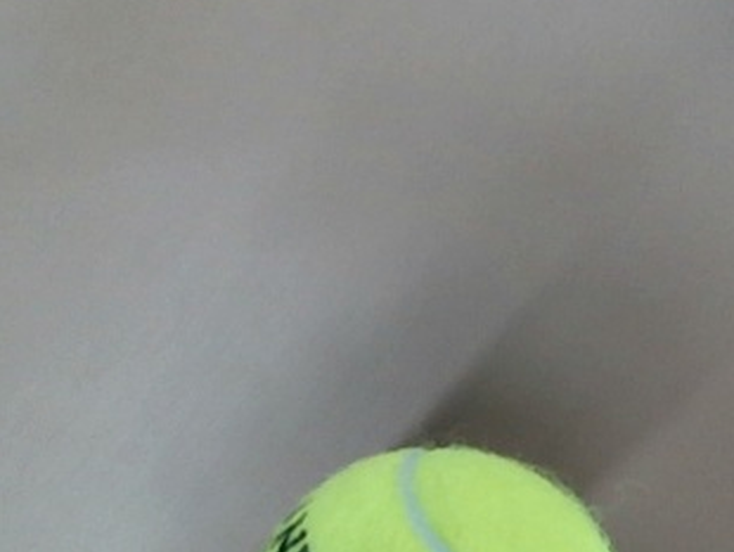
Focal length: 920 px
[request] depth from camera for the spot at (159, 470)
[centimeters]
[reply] 43.6 centimeters
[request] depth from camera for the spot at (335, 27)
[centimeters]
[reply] 36.3 centimeters
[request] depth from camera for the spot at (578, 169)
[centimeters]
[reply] 36.1 centimeters
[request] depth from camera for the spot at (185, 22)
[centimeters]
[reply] 37.3 centimeters
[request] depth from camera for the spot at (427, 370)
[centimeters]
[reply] 39.8 centimeters
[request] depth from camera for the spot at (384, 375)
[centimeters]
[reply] 40.2 centimeters
